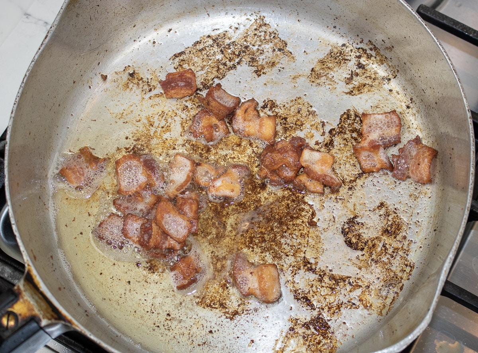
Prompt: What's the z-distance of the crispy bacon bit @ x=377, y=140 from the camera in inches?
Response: Roughly 12.3 inches.

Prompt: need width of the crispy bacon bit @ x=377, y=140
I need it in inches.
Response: Roughly 0.9 inches.

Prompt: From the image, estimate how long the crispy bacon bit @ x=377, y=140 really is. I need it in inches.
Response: Roughly 1.7 inches.

